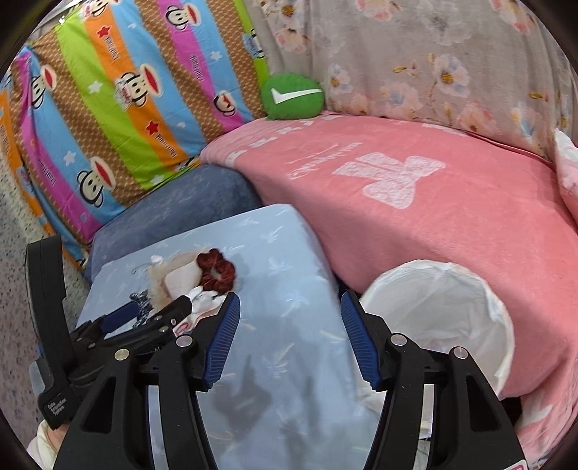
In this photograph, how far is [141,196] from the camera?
889mm

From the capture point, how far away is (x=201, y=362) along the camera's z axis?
6.9 centimetres

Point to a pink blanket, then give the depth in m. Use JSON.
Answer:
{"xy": [434, 224], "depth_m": 0.332}

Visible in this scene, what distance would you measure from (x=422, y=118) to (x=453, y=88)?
0.753ft

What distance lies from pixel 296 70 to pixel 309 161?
2.846 feet

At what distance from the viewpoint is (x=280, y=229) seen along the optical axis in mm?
479

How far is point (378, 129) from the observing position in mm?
735

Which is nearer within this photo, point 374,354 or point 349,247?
point 374,354

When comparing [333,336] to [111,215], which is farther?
[111,215]

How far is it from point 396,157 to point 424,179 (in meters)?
0.140

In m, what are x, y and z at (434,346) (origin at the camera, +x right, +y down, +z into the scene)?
(0.307, 0.220, 0.369)

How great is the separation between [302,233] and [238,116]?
36.89 inches

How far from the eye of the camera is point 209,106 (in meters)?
0.903

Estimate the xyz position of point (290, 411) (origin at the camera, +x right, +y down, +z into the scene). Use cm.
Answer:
(0.0, 20.0, 21.2)

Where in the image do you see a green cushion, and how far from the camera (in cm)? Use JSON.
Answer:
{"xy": [291, 96], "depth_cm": 102.8}

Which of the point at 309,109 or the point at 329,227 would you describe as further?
the point at 309,109

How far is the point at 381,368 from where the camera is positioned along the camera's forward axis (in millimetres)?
66

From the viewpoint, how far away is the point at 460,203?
13.83 inches

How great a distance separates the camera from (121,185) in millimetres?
780
